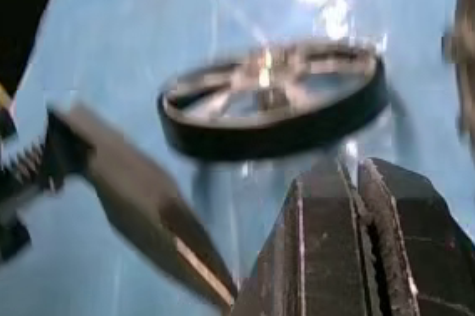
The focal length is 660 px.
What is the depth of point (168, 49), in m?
0.36
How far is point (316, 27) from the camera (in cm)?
32.0
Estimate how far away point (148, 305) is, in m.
0.22
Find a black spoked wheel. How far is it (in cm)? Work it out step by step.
Pixel: (290, 99)
Edge pixels: (164, 129), (383, 74)
Size in the image = sqrt((383 - 164)**2 + (129 - 74)**2) = 226 px
Actual size ~ 8.2 cm
Depth = focal length * actual size / size in the image = 660 * 8.2 / 226 = 23.9 cm
